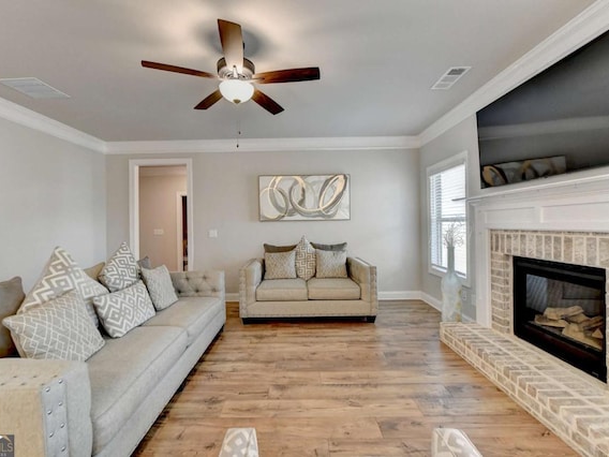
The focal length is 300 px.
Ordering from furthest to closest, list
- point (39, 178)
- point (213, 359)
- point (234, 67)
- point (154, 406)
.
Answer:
point (39, 178), point (213, 359), point (234, 67), point (154, 406)

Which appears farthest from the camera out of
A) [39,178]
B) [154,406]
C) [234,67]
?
[39,178]

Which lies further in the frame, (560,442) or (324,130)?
(324,130)

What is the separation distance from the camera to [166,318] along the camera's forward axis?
2413 millimetres

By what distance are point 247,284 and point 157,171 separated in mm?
4076

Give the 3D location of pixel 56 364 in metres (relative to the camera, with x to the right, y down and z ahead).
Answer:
(-0.99, 0.54, 1.16)

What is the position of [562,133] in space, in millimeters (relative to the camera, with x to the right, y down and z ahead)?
(1677, -620, 2066)

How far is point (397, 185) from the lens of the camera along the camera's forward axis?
4.79 meters

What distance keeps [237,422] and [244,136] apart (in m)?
3.69

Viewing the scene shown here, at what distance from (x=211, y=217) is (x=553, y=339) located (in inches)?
166

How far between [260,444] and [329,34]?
2.63 meters

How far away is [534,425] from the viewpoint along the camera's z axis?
74.0 inches

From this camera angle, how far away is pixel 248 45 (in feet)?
7.32

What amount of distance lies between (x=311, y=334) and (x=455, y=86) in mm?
2921

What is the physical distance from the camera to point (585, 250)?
6.63ft

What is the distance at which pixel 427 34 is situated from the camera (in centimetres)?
218

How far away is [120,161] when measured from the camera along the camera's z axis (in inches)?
185

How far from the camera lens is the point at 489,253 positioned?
298 cm

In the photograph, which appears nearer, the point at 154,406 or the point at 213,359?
the point at 154,406

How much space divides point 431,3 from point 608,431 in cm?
249

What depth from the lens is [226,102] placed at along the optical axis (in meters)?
3.22

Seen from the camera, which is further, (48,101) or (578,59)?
(48,101)

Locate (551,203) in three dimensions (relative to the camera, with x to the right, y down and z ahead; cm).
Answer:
(175, -18, 225)
